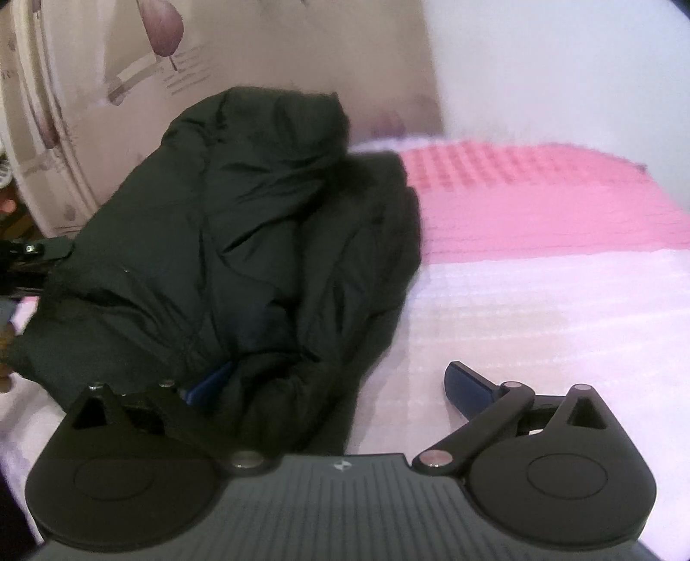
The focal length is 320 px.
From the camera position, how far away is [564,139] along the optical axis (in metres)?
0.373

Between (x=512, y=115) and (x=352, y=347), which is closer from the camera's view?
(x=352, y=347)

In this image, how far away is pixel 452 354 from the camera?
161mm

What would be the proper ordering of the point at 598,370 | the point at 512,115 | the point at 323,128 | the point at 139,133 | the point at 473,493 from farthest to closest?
the point at 139,133 → the point at 512,115 → the point at 323,128 → the point at 598,370 → the point at 473,493

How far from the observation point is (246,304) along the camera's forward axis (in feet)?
0.467

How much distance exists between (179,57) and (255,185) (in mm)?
509

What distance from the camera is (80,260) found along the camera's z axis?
172 mm

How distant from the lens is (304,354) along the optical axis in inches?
5.56

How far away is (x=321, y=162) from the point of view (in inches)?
7.05

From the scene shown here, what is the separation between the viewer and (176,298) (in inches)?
5.90

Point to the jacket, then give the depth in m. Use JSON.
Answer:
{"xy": [242, 242], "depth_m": 0.157}

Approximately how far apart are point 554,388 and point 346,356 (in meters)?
0.103

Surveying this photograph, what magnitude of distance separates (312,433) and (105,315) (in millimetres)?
137

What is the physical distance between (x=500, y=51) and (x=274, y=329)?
0.468 meters

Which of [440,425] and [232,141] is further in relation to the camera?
[232,141]

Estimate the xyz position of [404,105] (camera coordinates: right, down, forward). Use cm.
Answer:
(8.8, -28.5, 42.0)

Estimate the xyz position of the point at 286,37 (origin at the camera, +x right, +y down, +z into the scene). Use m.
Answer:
(-0.090, -0.387, 0.365)

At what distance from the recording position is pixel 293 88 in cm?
42.8
